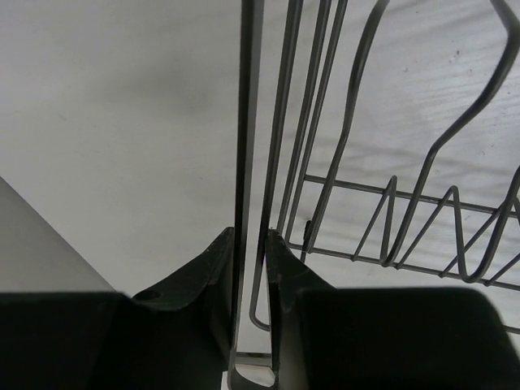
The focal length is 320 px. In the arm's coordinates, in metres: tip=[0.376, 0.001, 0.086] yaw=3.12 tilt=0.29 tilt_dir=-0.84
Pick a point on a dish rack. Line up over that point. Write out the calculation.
Dish rack: at (506, 213)
Where the gripper would land: (274, 159)
Offset right in the image ≈ 0.146 m
Offset up in the image ≈ -0.023 m
Image right, in the arm's axes = (cos(yaw), sin(yaw)) = (cos(3.12), sin(3.12)) = (-1.000, 0.022)
Image up, in the arm's axes = (-sin(yaw), cos(yaw)) = (-0.022, -1.000)
Move = offset right * image right + offset up * image up = 0.146 * (-1.000, 0.022) + (-0.023) * (-0.022, -1.000) = (-0.145, 0.026) m
New position = tip + move = (0.376, 0.001) + (-0.145, 0.026) = (0.231, 0.027) m
Length of the move = sqrt((-0.145)^2 + 0.026^2) = 0.147 m
Lined up before moving (within 0.02 m)? 0.147 >= 0.02, so no
